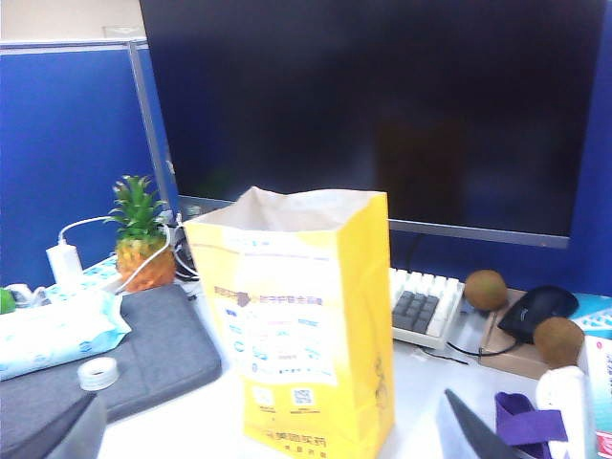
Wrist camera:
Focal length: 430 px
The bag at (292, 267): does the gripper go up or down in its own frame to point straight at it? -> down
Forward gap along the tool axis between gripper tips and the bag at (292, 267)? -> roughly 226 mm
